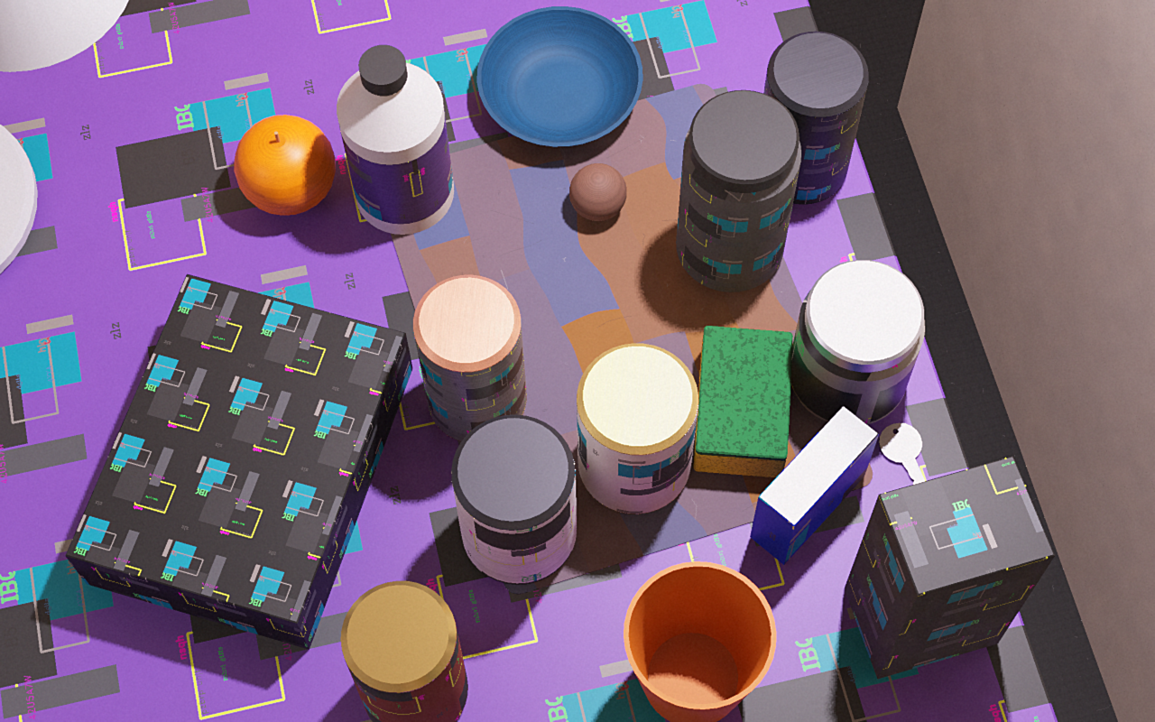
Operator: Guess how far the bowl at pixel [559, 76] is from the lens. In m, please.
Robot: 1.40 metres
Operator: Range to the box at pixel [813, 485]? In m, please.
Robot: 1.19 metres
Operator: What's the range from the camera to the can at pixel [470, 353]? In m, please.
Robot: 1.18 metres
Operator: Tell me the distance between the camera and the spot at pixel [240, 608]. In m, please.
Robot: 1.19 metres
